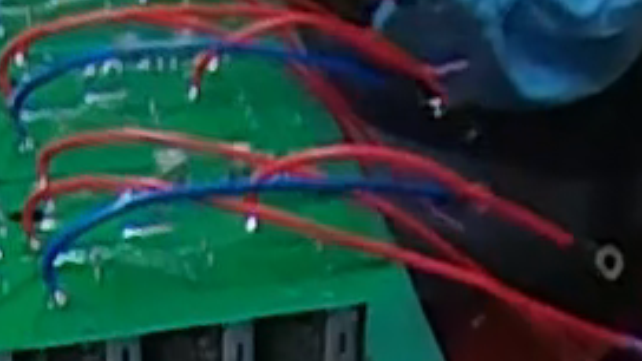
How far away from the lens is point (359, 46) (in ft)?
1.989

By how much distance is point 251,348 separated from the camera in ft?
1.452

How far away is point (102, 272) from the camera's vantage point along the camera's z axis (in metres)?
0.435

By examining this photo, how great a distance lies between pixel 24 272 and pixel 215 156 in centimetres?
8.6

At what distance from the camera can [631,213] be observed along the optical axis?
3.304ft

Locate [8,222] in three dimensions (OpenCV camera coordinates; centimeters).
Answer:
(-10.0, 1.4, 45.7)

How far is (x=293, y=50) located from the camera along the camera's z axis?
59.3 cm

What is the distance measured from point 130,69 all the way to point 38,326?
18.2 centimetres

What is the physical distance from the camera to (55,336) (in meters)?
0.402

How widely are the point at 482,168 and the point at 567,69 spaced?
3.15 inches

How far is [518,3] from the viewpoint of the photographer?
2.699 feet

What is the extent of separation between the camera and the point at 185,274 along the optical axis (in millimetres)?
435

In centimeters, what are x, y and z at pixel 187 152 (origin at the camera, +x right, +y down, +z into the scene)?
(-4.5, -0.9, 48.0)

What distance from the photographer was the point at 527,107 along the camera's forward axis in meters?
0.853

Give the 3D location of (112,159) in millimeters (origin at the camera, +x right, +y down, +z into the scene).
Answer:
(-71, -7, 483)
